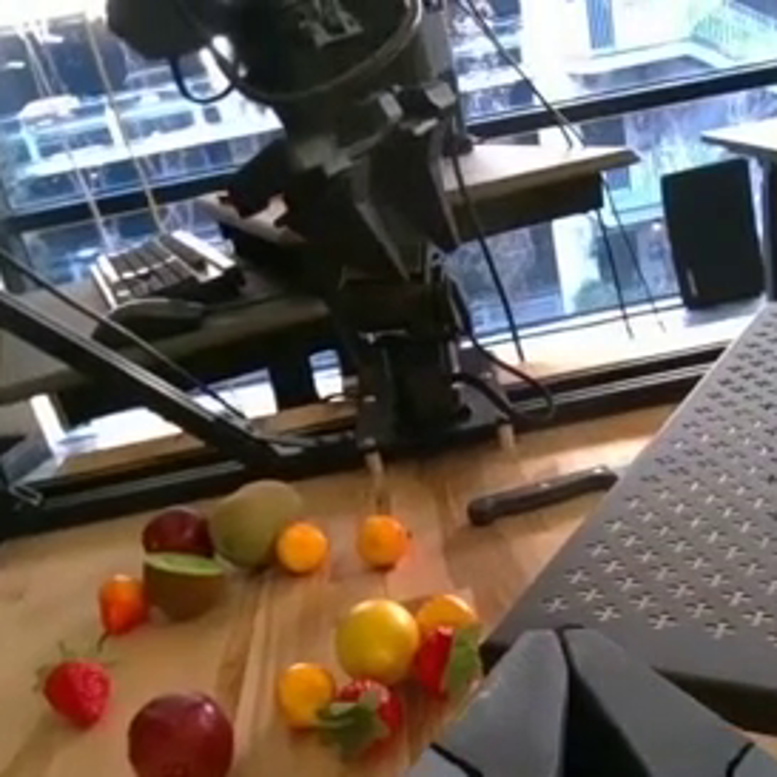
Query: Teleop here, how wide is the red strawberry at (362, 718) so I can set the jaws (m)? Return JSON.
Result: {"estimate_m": 0.035}
